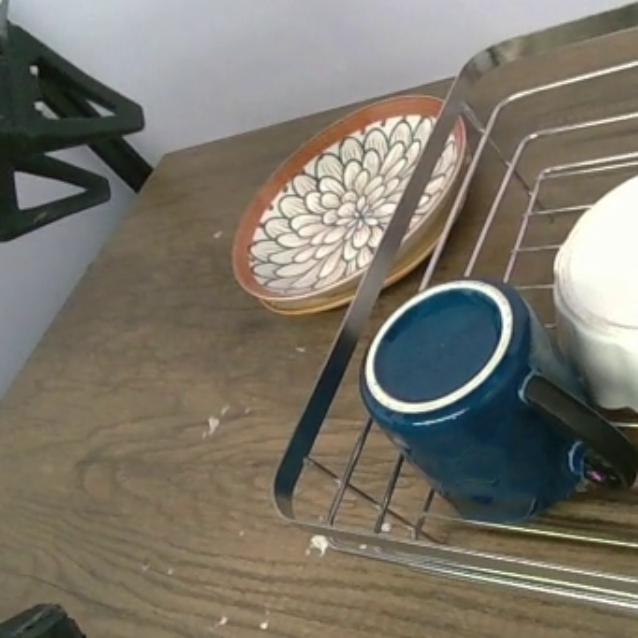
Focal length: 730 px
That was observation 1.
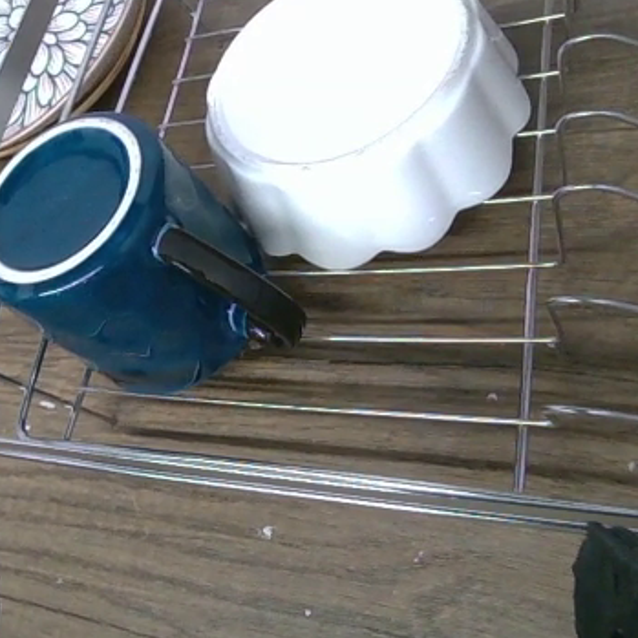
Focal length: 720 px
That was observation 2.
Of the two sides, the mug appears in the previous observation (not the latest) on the right.
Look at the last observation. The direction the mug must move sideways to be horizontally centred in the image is right.
